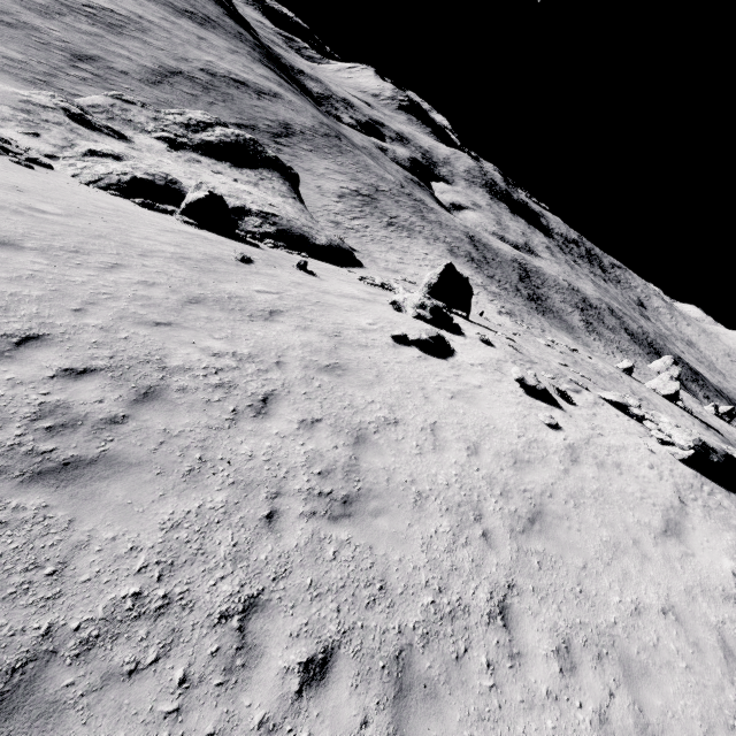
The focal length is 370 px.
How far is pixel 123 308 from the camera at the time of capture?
820 cm

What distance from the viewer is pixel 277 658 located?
4387mm

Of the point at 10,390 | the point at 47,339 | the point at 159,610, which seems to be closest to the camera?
the point at 159,610

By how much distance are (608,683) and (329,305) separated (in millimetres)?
11736

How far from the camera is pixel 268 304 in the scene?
11625mm

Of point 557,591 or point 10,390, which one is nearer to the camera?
point 10,390

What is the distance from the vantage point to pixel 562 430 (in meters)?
11.1

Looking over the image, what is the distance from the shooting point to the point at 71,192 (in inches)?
559

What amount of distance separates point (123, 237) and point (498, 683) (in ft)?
47.1

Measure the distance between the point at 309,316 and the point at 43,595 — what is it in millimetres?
9149

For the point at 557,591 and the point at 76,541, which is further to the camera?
the point at 557,591

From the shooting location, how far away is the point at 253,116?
63.5m

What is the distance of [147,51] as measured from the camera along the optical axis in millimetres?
59469

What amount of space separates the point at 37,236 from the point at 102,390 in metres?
6.37

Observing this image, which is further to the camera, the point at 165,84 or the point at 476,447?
the point at 165,84

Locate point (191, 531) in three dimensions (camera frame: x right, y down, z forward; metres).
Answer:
(-2.43, 2.25, 5.06)

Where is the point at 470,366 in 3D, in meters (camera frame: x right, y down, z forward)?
(3.64, -0.06, 13.03)

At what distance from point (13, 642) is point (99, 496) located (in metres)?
1.63

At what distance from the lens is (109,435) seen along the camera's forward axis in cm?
560

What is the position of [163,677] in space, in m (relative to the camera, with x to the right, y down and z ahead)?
(-2.14, 3.24, 3.85)

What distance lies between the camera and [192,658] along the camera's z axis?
4062 millimetres

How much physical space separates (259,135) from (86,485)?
6768 centimetres

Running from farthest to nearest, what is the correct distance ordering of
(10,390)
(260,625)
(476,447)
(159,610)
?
1. (476,447)
2. (10,390)
3. (260,625)
4. (159,610)
